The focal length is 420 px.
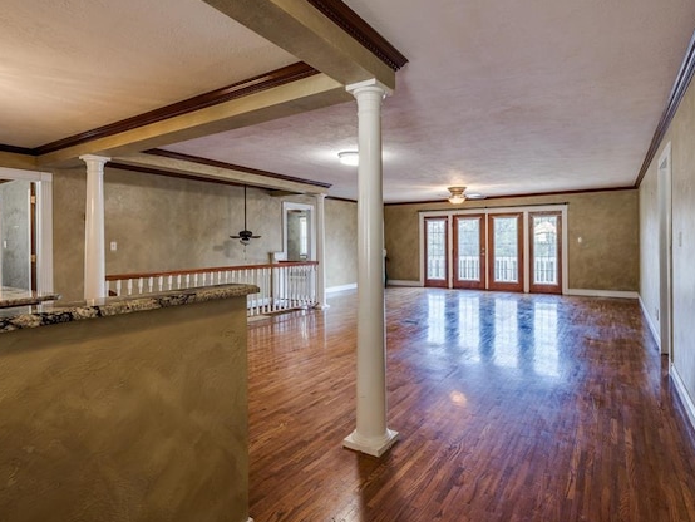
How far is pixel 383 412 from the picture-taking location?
2.69 m

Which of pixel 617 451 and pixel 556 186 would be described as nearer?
pixel 617 451

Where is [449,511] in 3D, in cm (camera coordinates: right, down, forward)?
(48, 118, 206)

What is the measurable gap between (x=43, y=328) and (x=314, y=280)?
7041 millimetres

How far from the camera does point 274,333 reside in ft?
19.3

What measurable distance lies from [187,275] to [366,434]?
161 inches

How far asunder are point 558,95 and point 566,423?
2469 millimetres

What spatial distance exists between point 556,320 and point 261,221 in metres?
5.55

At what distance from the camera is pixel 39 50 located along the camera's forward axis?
2.46 metres

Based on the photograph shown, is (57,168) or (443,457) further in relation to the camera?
(57,168)

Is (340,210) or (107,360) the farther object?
(340,210)

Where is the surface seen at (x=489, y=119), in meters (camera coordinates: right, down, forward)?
(1.34, -1.33, 4.03)

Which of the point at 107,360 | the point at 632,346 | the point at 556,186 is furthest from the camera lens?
the point at 556,186

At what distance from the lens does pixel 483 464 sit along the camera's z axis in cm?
248

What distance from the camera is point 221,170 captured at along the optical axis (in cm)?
598

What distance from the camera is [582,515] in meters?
2.04

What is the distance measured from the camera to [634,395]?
3.57 metres

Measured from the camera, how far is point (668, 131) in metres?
4.10

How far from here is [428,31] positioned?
233 cm

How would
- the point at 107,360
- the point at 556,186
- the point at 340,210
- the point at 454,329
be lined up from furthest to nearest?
the point at 340,210
the point at 556,186
the point at 454,329
the point at 107,360

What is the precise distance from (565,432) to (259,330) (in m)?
4.16

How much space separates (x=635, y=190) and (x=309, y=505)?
9.87 metres

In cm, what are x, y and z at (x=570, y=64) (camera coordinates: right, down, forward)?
(146, -129, 282)
